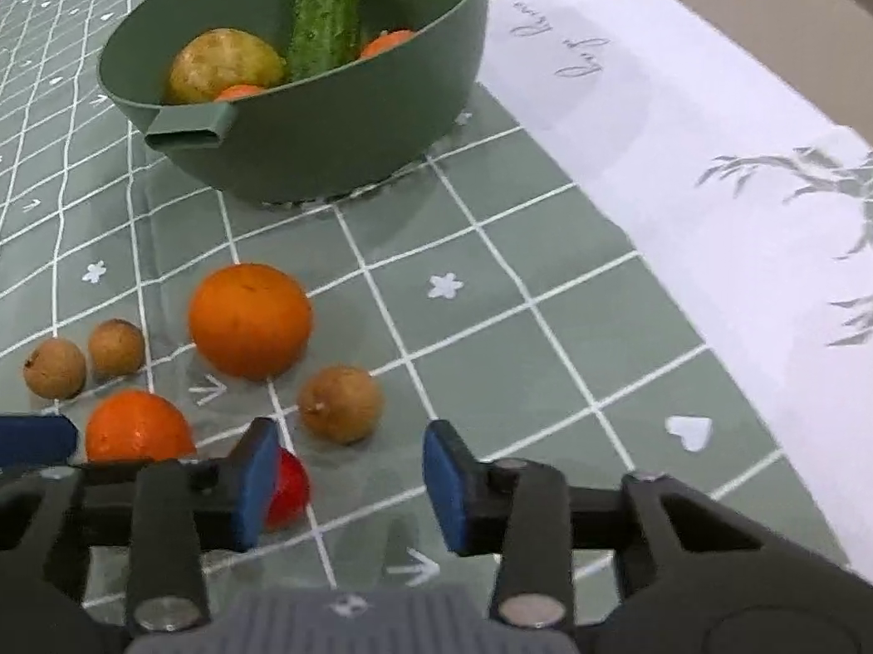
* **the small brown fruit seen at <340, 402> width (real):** 1 inch.
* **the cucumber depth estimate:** 12 inches.
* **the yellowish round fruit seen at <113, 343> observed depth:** 9 inches.
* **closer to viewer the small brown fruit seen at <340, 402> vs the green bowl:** The small brown fruit.
